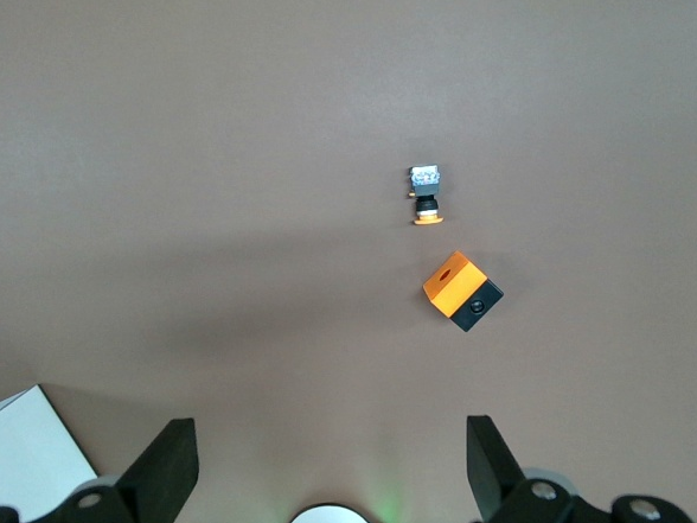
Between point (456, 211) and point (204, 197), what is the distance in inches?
13.57

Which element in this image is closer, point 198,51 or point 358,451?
point 198,51

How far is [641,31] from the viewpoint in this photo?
1.872 feet

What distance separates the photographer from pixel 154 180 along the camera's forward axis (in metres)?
0.623

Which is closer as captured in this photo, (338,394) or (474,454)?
(474,454)

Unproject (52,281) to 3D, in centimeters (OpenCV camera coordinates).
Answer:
(-41.8, 2.9, 65.5)

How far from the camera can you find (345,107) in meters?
0.599

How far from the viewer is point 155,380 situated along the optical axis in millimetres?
686

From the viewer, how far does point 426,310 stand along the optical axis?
0.657 metres

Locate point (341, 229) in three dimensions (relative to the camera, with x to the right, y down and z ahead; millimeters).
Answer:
(-9, -44, 634)

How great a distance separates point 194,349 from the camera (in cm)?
67.4

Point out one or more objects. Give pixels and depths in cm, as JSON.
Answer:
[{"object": "yellow-capped button", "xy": [427, 195], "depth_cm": 59.6}]

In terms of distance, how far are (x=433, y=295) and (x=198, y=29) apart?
17.77 inches

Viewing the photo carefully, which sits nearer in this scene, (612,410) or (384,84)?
(384,84)

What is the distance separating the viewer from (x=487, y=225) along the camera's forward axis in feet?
2.066

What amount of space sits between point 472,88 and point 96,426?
731 millimetres

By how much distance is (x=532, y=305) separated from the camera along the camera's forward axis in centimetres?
65.4

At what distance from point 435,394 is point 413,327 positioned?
0.113m
